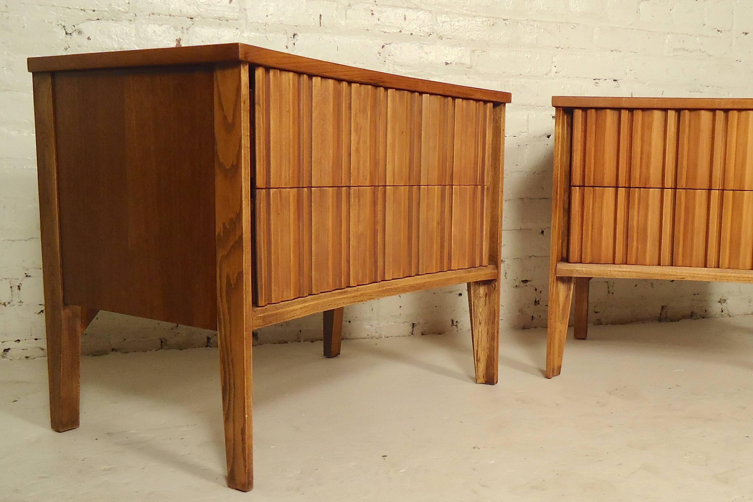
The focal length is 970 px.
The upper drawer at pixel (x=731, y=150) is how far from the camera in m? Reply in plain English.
Estimated at 1.70 meters.
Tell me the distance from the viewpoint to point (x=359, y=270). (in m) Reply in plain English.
Point (x=359, y=270) sits about 1.46 meters away.
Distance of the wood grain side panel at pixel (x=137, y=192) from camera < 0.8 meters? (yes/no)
No.
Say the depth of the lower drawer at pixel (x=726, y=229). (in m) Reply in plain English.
1.71 meters or so.
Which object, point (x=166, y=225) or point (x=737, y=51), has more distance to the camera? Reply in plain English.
Point (x=737, y=51), it's more distant.
